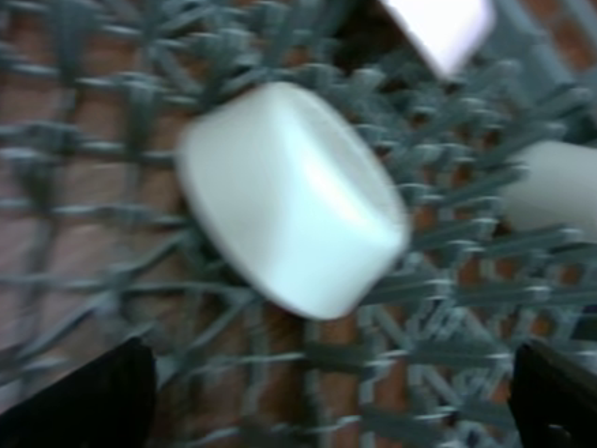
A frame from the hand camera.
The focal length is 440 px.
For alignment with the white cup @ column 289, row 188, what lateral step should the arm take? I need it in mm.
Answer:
left by 18 mm
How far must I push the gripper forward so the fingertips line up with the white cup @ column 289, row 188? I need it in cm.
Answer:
approx. 9.4 cm
